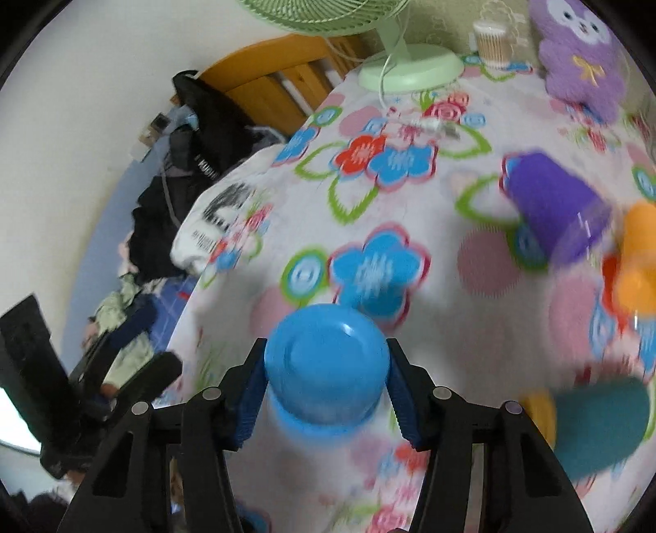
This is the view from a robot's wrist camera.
**Question:** Which is the more distant of the blue cup @ (326, 369) and point (204, 84)?
**Answer:** point (204, 84)

**Question:** Find the distance between point (346, 486) and the camera. Answer in centimeters. Roughly is fine. Number only.
**Answer:** 15

**Question:** What's the spatial distance between the blue cup @ (326, 369) and point (427, 354), in centimeters? Roughly is fine. Number only.
**Answer:** 10

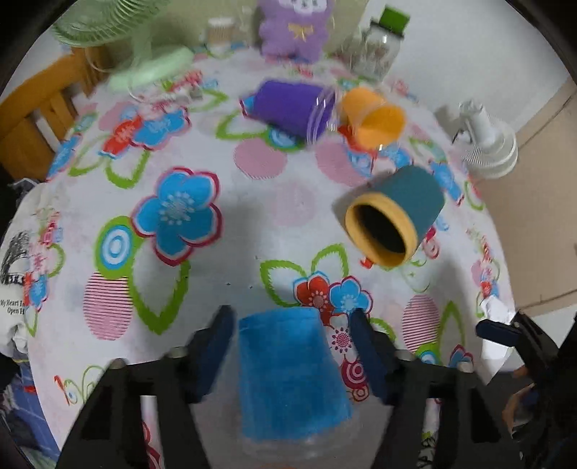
**Question:** Which is the more distant of the teal tumbler @ (396, 212) and the purple cup @ (288, 106)?
**Answer:** purple cup

**Question:** Find the distance between point (213, 74) and the camera. Answer in centimeters. Roughly is fine. Number only.
**Answer:** 25

**Question:** What's the spatial distance between the orange cup @ (374, 119) and the teal tumbler @ (396, 212), in centimeters? Roughly is fine. Number only.
**Answer:** 17

